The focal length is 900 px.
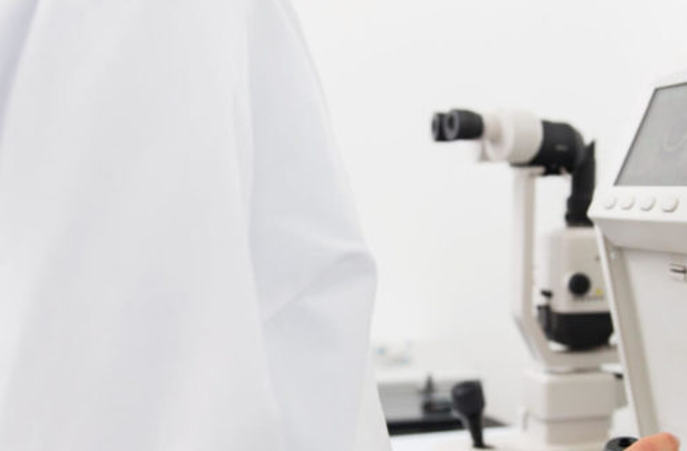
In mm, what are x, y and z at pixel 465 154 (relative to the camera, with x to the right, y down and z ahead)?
(321, -186, 2341)

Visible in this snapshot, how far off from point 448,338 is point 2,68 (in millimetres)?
1936

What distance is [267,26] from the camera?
56 cm

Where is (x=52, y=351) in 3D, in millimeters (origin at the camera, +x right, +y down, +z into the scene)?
(-141, 62, 464)

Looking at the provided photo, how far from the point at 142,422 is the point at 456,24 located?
6.61ft

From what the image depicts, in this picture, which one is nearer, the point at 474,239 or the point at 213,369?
the point at 213,369

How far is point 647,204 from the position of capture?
68 centimetres

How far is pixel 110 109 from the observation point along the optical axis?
47cm

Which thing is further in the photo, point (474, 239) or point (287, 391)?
point (474, 239)

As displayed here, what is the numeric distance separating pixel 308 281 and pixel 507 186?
74.5 inches

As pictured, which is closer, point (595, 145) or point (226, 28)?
point (226, 28)

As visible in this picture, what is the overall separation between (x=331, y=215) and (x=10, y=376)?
0.66 ft

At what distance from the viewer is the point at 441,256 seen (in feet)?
7.69

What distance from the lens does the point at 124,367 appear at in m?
0.47

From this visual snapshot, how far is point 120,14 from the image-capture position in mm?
474

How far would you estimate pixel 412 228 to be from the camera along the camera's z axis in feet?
7.65

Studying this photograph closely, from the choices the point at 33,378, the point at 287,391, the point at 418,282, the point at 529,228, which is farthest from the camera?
the point at 418,282

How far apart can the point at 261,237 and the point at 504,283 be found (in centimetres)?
190

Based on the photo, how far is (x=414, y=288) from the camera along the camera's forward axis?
2337 millimetres

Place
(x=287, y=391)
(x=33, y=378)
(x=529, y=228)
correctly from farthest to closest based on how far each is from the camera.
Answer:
(x=529, y=228) > (x=287, y=391) > (x=33, y=378)

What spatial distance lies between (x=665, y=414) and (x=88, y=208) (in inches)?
23.0

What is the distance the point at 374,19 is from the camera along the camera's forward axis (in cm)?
231

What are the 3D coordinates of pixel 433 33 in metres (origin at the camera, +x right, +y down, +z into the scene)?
(0.24, -0.50, 2.33)
